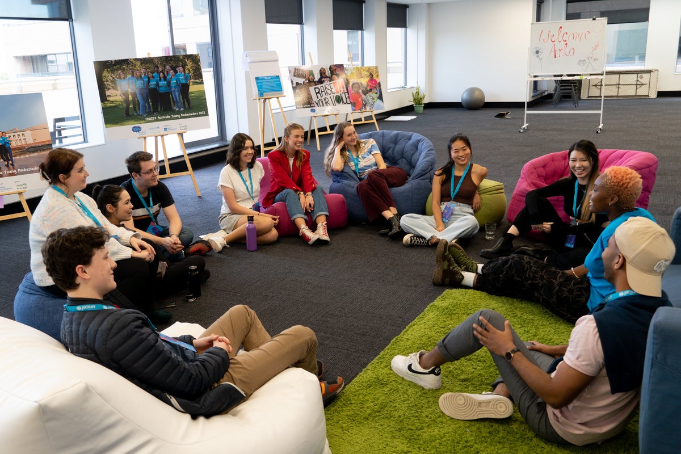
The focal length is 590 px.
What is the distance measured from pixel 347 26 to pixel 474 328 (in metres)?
10.9

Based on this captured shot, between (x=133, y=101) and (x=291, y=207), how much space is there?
106 inches

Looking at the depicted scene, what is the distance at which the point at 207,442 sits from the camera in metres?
1.74

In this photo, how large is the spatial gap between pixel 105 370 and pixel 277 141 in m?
7.68

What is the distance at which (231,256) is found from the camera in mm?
4723

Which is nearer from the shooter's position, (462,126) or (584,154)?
(584,154)

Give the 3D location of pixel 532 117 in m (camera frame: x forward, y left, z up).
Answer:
(13.08, -4.23, 2.42)

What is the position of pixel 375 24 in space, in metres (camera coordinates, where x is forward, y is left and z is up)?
(12.83, -0.75, 4.38)

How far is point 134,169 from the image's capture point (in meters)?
4.06

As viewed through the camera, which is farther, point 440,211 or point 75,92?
point 75,92

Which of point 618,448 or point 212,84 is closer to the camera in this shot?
point 618,448

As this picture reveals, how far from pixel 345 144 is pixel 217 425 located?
154 inches

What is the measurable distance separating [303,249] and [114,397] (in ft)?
10.9

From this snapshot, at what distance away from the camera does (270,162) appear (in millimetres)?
5145

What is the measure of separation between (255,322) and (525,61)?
1402 centimetres

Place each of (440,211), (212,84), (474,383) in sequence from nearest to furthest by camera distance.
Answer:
(474,383), (440,211), (212,84)

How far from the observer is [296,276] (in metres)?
4.27

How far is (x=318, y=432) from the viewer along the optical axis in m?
2.02

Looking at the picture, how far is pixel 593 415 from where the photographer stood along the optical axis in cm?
205

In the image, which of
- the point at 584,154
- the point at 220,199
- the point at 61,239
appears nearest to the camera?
the point at 61,239

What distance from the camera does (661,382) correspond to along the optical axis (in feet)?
5.93

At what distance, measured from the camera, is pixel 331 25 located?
36.8 feet

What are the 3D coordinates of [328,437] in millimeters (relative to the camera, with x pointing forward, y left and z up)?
(2398, 47, -852)
